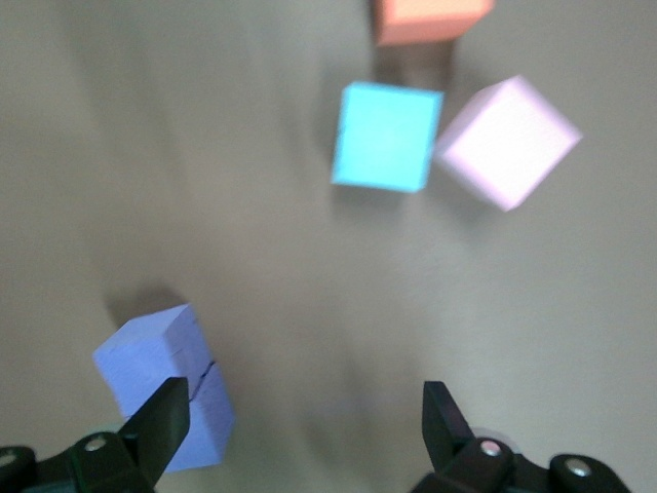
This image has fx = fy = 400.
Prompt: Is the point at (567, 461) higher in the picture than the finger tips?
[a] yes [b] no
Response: b

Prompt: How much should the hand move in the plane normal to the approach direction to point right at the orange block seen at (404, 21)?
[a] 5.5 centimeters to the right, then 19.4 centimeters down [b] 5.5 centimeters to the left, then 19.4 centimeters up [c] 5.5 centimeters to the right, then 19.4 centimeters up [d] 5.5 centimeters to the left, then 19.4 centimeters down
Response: c

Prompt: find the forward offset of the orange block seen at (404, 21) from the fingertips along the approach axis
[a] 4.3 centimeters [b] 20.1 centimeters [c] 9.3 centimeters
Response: c

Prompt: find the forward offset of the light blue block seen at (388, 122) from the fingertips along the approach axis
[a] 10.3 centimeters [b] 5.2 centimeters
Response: a

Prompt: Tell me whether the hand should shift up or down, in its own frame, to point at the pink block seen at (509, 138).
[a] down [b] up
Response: b

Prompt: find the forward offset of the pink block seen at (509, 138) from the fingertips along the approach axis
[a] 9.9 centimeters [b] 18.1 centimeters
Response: a

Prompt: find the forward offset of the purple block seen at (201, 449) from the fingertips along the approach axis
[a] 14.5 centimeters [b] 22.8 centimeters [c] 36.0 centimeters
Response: a

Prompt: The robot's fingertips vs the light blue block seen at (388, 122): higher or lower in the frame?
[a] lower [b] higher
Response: a

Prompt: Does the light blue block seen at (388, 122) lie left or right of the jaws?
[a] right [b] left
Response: a

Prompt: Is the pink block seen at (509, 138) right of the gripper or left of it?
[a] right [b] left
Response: a

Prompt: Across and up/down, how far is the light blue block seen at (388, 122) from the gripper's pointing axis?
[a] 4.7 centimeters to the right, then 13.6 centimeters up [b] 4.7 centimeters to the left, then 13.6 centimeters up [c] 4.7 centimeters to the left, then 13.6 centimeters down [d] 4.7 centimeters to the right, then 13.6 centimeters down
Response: a

